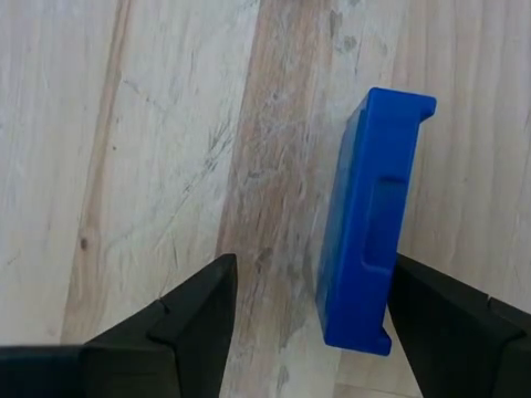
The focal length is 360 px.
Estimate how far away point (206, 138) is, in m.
0.123
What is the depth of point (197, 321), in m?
0.068
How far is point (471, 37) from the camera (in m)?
0.117
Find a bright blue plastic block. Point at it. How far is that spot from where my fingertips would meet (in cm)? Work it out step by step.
Where the fingertips would meet: at (308, 265), depth ≈ 11.0 cm
Bright blue plastic block: at (372, 221), depth ≈ 8.9 cm
Ahead = object depth − fingertip depth = 8.9 − 11.0 = -2.1 cm
Right of the fingertips ≈ 1.4 cm
Down from the fingertips ≈ -1.4 cm
Total distance = √(ahead² + right² + down²) = √((-2.1)² + 1.4² + (-1.4)²) = 2.9 cm
